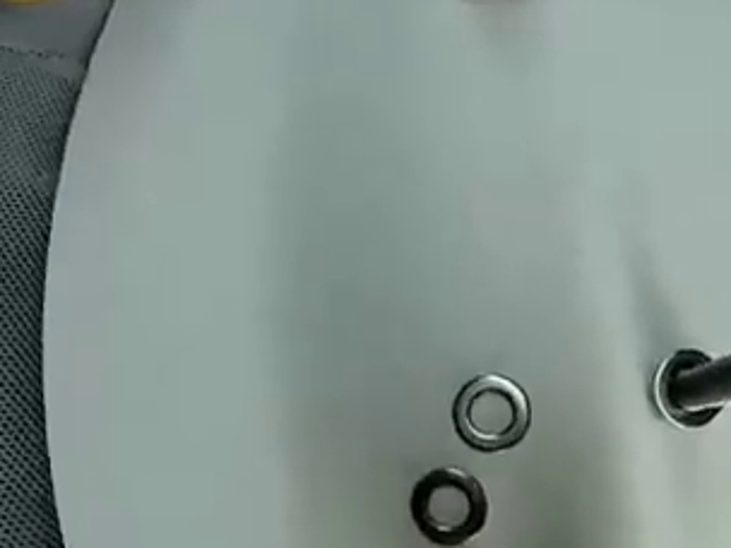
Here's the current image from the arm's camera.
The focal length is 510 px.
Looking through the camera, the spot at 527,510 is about 11.1 centimetres away.
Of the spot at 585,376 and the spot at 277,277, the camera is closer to the spot at 585,376.
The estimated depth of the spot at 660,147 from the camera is 13.0 centimetres.
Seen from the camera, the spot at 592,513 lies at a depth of 10.6 centimetres.
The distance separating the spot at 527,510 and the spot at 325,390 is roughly 6.2 centimetres.
